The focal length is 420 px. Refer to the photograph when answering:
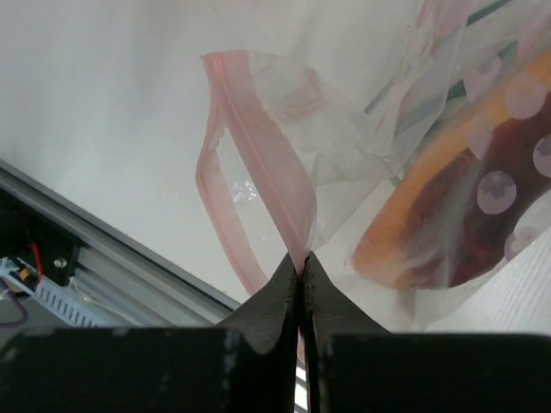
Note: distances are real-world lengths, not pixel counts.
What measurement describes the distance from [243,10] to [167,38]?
0.281 feet

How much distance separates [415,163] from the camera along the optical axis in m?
0.33

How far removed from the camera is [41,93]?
0.49 metres

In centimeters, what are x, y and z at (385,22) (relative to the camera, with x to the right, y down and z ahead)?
(8.8, -14.9, 32.6)

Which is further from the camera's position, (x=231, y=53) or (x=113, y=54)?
(x=113, y=54)

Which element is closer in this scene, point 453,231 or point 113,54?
point 453,231

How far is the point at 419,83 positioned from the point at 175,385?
0.34m

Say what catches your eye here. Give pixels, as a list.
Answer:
- zipper (276, 191)

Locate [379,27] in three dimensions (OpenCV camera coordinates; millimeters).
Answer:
(84, -146, 330)

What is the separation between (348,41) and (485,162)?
0.15 meters

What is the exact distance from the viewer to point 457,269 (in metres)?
0.34

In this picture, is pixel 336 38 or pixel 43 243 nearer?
pixel 336 38

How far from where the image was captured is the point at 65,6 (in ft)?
1.51

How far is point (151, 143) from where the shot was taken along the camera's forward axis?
17.20 inches

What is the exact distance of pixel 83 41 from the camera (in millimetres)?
458

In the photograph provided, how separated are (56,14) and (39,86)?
3.23 inches

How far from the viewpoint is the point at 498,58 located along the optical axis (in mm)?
302

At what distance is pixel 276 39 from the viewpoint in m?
0.37
